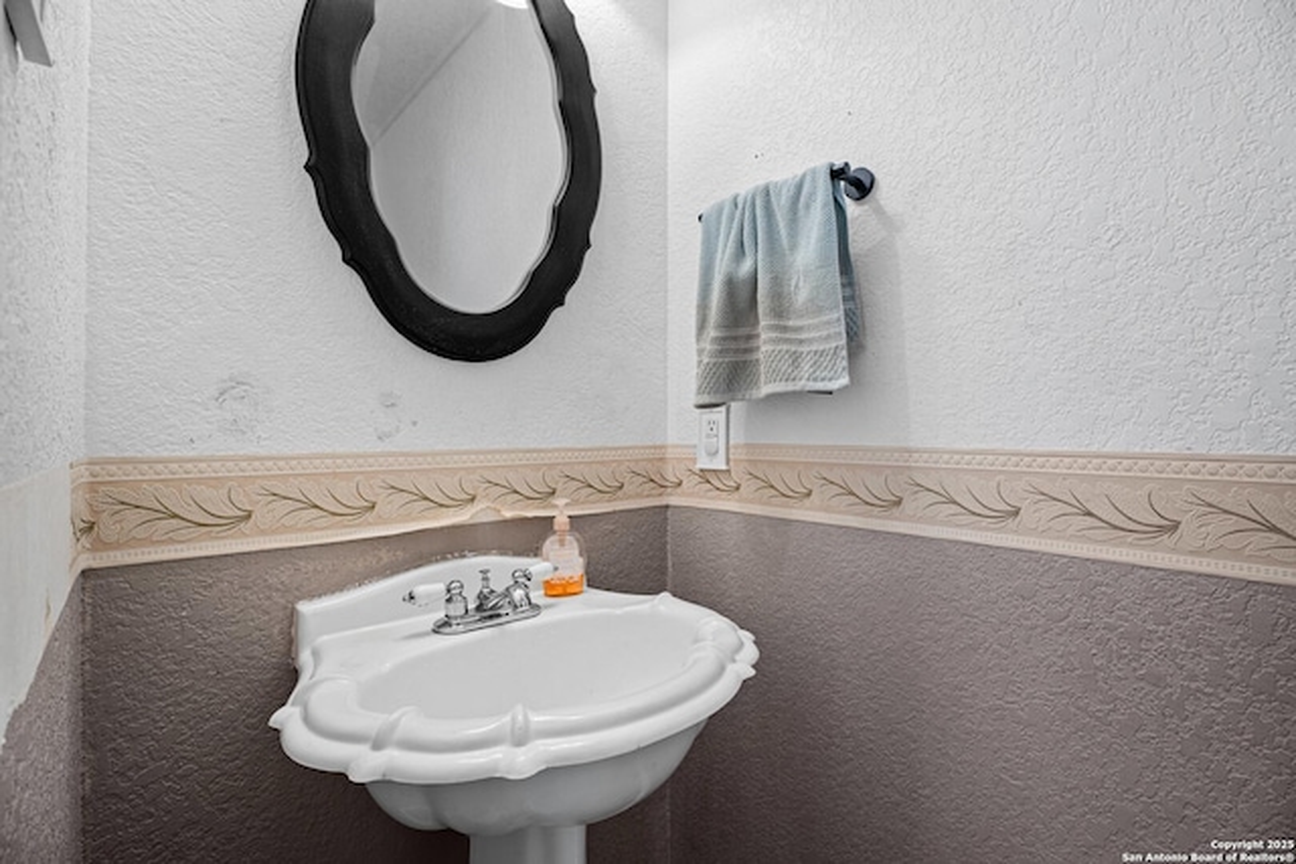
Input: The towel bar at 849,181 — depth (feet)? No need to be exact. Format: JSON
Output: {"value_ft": 4}
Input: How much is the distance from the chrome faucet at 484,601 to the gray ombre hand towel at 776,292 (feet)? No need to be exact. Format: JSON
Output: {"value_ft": 2}
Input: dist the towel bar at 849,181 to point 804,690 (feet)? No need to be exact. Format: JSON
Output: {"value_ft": 3}
